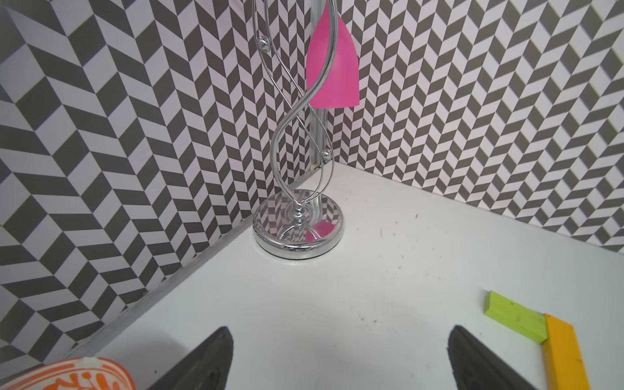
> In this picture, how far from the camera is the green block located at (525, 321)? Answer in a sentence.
The depth is 25.6 centimeters.
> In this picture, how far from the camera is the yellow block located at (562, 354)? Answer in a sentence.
The depth is 23.0 centimeters.
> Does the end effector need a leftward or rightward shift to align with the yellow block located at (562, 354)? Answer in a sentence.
That's right.
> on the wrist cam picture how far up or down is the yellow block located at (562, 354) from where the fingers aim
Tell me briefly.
14.6 centimeters down relative to the gripper axis.
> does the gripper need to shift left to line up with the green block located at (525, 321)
No.
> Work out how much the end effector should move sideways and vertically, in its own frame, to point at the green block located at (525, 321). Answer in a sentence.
It's 23.1 centimeters right and 14.0 centimeters down in the gripper's frame.
